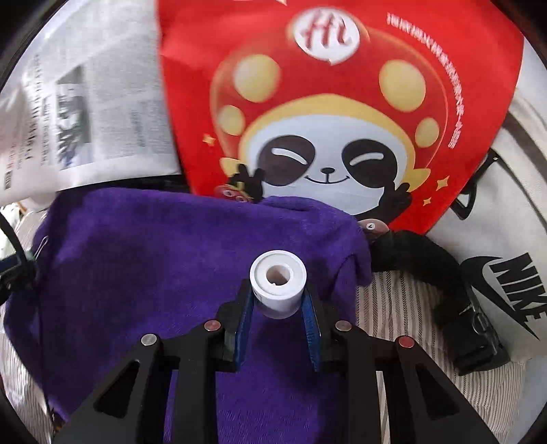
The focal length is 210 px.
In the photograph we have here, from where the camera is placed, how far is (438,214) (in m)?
0.143

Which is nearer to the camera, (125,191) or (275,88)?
(275,88)

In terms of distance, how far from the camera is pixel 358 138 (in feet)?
0.357

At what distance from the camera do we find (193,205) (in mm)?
152

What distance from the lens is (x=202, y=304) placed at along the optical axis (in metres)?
0.138

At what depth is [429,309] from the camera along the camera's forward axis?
0.145m

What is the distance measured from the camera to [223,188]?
0.160m

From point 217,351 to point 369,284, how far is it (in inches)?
5.23

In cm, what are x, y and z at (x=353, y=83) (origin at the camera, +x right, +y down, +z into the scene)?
(3.9, -7.7, 8.5)

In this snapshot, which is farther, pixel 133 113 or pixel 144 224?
pixel 144 224

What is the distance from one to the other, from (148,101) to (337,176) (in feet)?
0.484

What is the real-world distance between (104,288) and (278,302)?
0.158 metres

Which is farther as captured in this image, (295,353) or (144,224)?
(144,224)

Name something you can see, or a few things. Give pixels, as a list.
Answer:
- white cylinder (278, 282)

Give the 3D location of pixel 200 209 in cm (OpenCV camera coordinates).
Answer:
(-5.9, -1.7, 15.3)

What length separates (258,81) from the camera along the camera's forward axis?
0.094 m

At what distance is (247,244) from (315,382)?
110 mm

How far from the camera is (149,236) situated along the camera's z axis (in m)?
0.164
